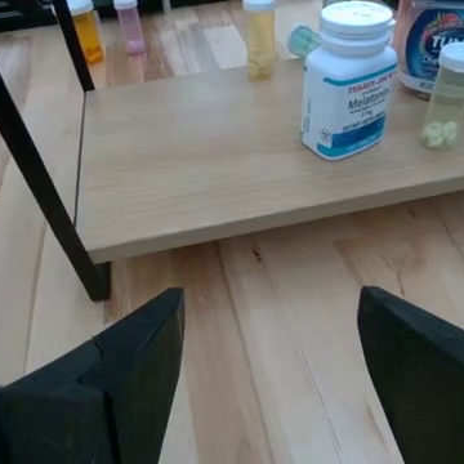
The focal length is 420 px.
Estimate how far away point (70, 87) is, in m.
0.473
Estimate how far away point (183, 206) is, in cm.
25.2
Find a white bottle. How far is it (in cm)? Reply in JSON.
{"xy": [351, 65], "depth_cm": 23.1}
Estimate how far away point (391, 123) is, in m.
0.303
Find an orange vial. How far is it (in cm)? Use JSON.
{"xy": [93, 45], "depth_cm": 49.9}
